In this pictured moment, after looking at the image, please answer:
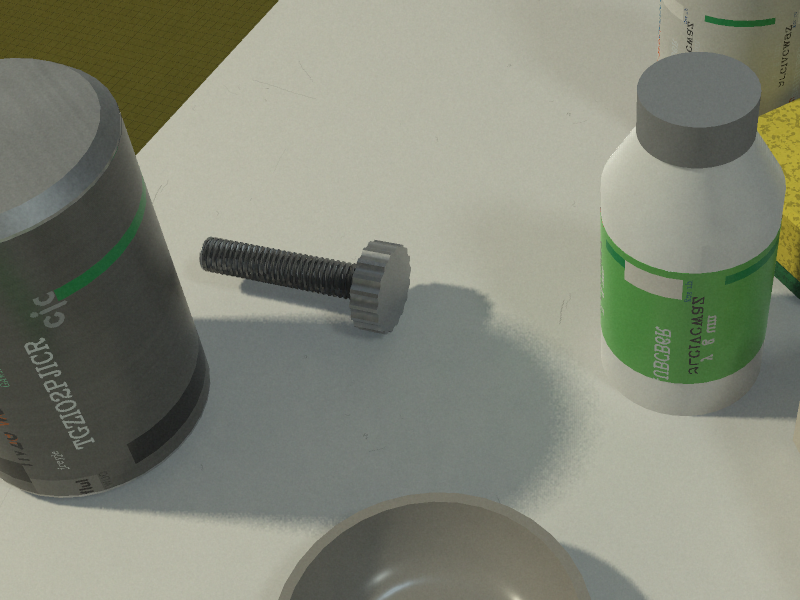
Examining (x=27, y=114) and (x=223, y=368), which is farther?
(x=223, y=368)

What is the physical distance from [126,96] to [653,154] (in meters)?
1.453

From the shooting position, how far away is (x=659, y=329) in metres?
0.347

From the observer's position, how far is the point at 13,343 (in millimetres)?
323

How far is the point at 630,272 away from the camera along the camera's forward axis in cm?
33.9

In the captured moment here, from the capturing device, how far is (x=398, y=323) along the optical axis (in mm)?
410

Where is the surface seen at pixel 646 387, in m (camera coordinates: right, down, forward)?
(0.071, 0.025, 0.368)

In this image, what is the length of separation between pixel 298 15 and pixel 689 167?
0.264 meters

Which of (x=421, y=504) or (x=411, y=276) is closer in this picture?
(x=421, y=504)

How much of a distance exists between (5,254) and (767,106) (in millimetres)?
250

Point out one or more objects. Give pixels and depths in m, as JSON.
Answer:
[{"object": "bolt", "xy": [360, 282], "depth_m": 0.389}]

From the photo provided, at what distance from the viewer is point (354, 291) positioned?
38.9 centimetres

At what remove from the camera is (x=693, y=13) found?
15.79 inches

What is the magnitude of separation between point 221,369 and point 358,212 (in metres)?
0.080

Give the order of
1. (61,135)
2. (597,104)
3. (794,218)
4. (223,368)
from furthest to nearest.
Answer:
(597,104)
(223,368)
(794,218)
(61,135)

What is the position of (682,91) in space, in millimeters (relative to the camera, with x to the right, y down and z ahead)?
(70, -52, 314)

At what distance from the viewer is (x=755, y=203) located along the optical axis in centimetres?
32.0

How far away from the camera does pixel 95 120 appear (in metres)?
0.319
